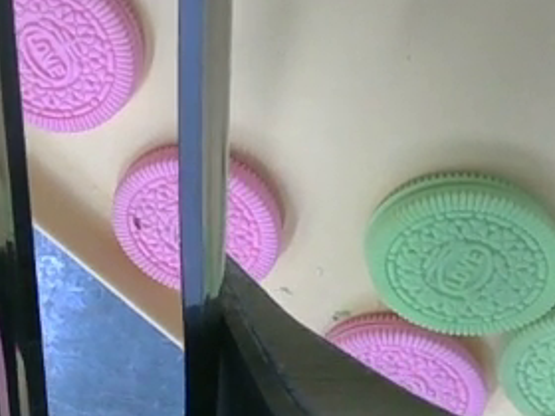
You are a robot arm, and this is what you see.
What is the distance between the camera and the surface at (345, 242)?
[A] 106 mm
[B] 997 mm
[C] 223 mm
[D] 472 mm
C
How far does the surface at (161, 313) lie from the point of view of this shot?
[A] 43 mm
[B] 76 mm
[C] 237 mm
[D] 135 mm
C
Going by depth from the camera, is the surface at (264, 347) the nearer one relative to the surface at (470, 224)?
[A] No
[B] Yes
B
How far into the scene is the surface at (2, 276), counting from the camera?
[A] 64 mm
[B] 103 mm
B
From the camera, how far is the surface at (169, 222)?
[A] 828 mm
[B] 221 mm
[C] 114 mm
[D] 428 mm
B
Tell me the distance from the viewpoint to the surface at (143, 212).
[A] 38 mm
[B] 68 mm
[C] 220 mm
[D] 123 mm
C
